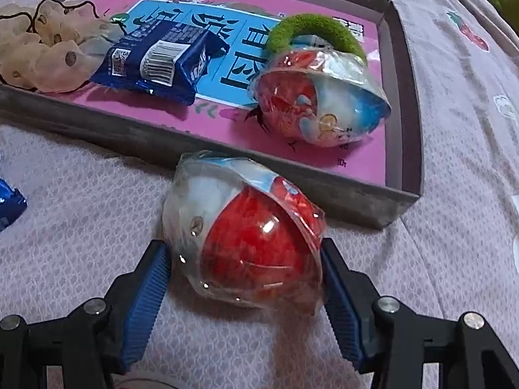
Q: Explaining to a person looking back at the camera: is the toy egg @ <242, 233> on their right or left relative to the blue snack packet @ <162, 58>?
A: left
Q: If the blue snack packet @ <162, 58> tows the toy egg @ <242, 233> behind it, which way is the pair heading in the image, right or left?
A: left
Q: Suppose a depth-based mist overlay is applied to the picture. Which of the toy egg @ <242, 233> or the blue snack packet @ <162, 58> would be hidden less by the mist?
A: the toy egg
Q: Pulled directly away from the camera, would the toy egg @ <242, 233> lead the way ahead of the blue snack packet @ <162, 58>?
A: no
